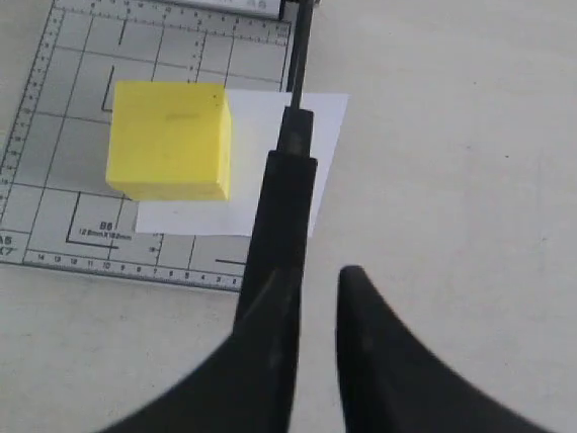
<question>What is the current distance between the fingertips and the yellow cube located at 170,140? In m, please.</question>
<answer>Roughly 0.185 m.</answer>
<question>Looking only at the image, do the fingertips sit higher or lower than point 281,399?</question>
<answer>In the image, the fingertips appear higher than point 281,399.</answer>
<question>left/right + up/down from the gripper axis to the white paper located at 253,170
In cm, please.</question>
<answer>The alignment correction needed for the white paper located at 253,170 in the tool frame is 4.4 cm left and 4.6 cm down.</answer>
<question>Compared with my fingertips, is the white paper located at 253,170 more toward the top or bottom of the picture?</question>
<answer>The white paper located at 253,170 is nearer the top of the picture than the fingertips.</answer>
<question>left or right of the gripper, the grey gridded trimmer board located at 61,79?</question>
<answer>The answer is left.</answer>
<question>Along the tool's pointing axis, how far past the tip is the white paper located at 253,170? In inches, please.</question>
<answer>Approximately 8.5 in.</answer>
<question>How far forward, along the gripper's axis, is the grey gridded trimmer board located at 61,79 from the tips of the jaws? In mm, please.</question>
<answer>246 mm from the fingertips.</answer>
